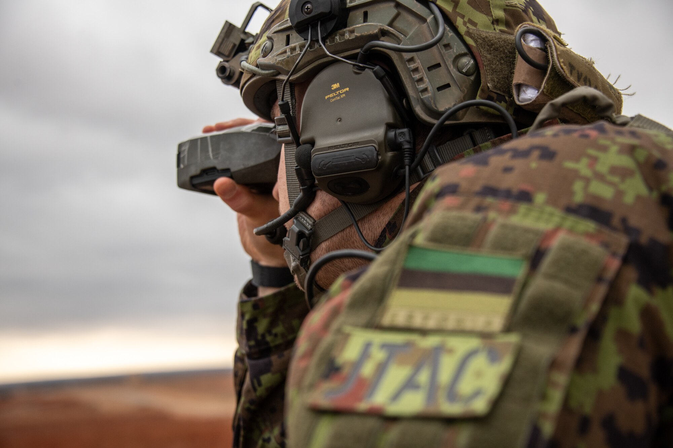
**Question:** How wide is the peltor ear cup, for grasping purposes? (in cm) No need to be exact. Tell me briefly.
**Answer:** About 7 centimeters.

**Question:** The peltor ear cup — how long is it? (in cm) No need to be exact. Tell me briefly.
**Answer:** I'd put the peltor ear cup at 10 centimeters.

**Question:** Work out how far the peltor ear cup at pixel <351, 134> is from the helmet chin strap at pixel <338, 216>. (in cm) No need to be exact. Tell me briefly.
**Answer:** It comes to 8 centimeters.

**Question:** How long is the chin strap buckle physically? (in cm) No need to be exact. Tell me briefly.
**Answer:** Maybe 5 centimeters.

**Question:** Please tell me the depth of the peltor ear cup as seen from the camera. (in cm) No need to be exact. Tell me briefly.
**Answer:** It's about 58 centimeters away.

